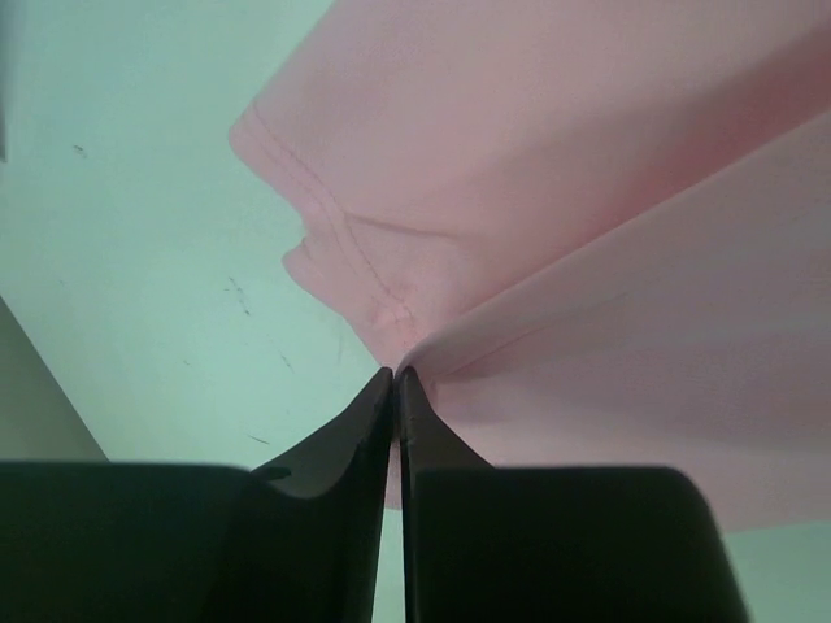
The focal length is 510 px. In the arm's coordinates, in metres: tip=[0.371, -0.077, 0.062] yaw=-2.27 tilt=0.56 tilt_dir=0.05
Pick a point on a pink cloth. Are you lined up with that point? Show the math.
Pink cloth: at (561, 200)
Spot straight below the gripper: (433, 327)
Offset right in the picture ≈ 0.034 m
Offset up in the picture ≈ 0.044 m
Picture right, in the arm's axes = (cos(yaw), sin(yaw)) = (cos(-2.27), sin(-2.27)) = (-0.644, -0.765)
Picture up, in the arm's axes = (-sin(yaw), cos(yaw)) = (0.765, -0.644)
Move = offset right × picture right + offset up × picture up = 0.034 × (-0.644, -0.765) + 0.044 × (0.765, -0.644) = (0.012, -0.054) m
Target = tip + move = (0.371, -0.077) + (0.012, -0.054) = (0.383, -0.131) m
Distance to move = √(0.012² + (-0.054)²) = 0.055 m
Lined up (within 0.02 m)? 0.055 ≥ 0.02, so no
